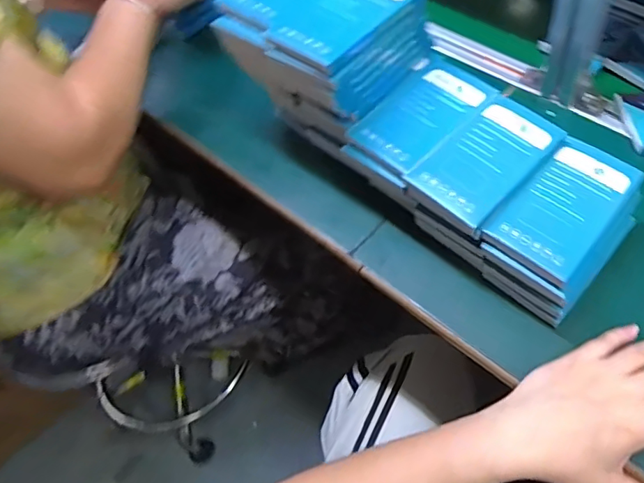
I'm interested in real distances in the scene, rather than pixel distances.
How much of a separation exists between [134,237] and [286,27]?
38.5 centimetres

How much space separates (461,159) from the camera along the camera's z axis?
1.355 feet

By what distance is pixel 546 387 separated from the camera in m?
0.359

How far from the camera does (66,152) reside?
52.0 cm

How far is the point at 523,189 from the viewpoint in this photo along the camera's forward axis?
0.391 m

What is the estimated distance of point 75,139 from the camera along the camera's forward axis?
20.42 inches

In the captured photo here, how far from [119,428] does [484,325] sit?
88.2cm

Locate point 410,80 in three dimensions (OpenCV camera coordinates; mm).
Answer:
(87, -157, 473)

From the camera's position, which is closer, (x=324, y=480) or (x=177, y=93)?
(x=324, y=480)

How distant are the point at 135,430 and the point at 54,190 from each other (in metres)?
0.689

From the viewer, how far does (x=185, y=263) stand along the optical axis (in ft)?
2.293

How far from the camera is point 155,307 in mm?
690

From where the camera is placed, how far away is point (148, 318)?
69.5 cm

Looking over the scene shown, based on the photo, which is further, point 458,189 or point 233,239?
point 233,239

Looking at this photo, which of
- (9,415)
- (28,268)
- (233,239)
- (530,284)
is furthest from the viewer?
(9,415)

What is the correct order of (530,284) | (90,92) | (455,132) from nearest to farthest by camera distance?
(530,284)
(455,132)
(90,92)

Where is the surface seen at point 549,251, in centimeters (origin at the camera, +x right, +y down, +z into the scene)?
(17.6, 0.8, 36.5)

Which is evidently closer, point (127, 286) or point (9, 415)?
point (127, 286)

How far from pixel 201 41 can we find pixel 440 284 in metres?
0.481

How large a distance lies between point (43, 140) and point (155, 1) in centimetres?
20.3

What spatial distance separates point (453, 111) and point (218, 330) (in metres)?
0.475

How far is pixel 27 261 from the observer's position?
61.8 centimetres

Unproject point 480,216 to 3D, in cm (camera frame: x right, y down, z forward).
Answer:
(12.7, -2.0, 38.5)
